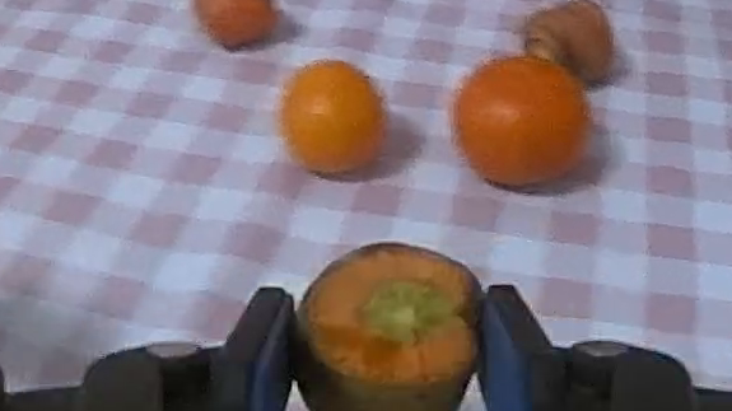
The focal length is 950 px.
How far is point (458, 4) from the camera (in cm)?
36.7
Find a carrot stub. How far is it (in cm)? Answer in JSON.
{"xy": [387, 368], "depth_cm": 11.4}
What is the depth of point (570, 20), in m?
0.309
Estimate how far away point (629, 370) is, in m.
0.092
